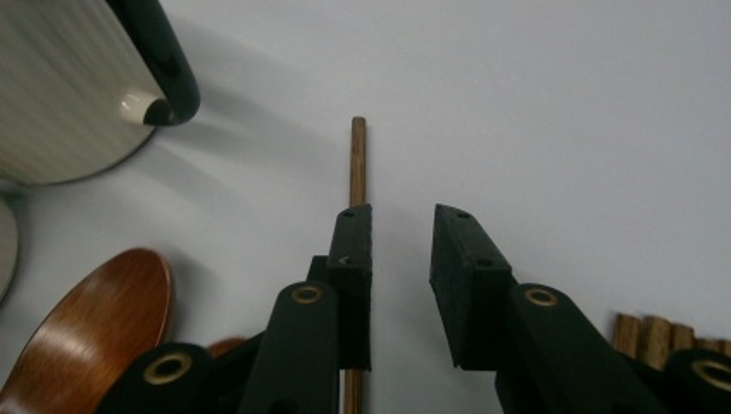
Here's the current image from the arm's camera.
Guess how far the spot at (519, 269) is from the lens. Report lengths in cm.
13.9 centimeters
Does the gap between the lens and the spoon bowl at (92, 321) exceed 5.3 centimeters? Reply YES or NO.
YES
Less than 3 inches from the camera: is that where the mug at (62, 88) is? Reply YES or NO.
NO
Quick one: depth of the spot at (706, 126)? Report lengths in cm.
16.8 centimeters
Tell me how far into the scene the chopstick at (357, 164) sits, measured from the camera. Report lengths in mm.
157 millimeters
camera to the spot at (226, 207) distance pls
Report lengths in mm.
153 millimeters
